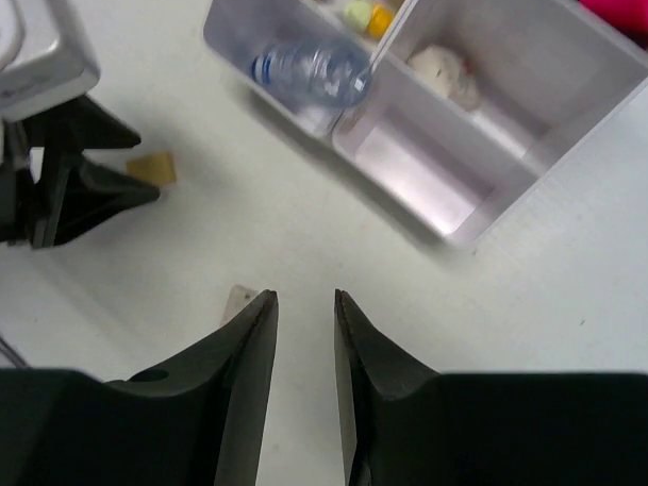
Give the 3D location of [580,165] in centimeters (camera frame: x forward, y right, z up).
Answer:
(26.6, 16.4, 5.0)

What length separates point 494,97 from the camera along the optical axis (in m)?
0.27

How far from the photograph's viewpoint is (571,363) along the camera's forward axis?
0.27m

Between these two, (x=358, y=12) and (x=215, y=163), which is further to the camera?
(x=215, y=163)

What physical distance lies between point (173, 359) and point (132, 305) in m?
0.28

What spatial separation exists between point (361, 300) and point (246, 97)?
169 mm

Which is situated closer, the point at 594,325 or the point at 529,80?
the point at 529,80

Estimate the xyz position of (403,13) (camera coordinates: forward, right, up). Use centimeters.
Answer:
(18.7, 3.5, 10.2)

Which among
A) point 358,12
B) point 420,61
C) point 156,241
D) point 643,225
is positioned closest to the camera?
point 358,12

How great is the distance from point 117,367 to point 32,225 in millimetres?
159

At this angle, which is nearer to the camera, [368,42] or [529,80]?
[368,42]

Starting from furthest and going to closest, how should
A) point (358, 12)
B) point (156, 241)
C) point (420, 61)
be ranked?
point (156, 241)
point (420, 61)
point (358, 12)

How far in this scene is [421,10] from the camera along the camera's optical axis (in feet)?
0.64

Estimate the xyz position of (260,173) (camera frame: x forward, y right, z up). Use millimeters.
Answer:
(306, -47, 50)

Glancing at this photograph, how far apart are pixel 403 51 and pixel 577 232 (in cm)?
16.2

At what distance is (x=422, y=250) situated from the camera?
0.942ft

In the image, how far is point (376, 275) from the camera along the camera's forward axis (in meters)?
0.29

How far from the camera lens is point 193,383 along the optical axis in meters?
0.07

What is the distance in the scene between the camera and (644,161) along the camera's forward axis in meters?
0.26

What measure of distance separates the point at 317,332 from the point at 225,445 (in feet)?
0.77

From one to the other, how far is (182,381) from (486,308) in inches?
9.87

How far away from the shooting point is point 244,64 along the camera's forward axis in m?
0.28

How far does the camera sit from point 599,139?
26.4 centimetres
